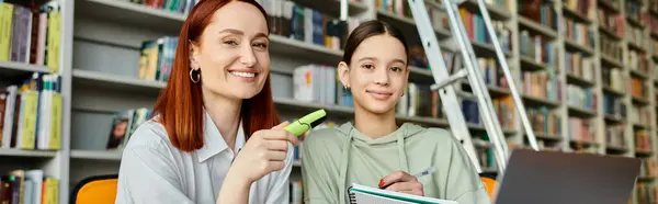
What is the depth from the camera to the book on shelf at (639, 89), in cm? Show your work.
Edges: (638, 77), (638, 98)
True span across the view: about 22.4 cm
Span in pixels = 98 - 77 = 21 px
Focal length: about 580 px
Distance from the camera = focal length * true span / span in pixels = 580 * 22.4 / 21 = 618.7 cm
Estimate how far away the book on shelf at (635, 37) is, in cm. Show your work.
Edges: (626, 23), (646, 49)
True span across the view: about 35.3 cm
Span in pixels = sqrt((646 - 626)^2 + (49 - 23)^2) = 33 px
Distance from the camera = focal length * true span / span in pixels = 580 * 35.3 / 33 = 620.4 cm
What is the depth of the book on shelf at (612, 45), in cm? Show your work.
Edges: (600, 32), (621, 61)
True span across the view: about 36.2 cm
Span in pixels = sqrt((621 - 600)^2 + (61 - 32)^2) = 36 px
Distance from the camera = focal length * true span / span in pixels = 580 * 36.2 / 36 = 583.2 cm
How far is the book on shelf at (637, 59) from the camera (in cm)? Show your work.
Edges: (629, 49), (646, 72)
True span across the view: about 31.0 cm
Span in pixels = sqrt((646 - 629)^2 + (72 - 49)^2) = 29 px
Distance from the camera = focal length * true span / span in pixels = 580 * 31.0 / 29 = 620.0 cm
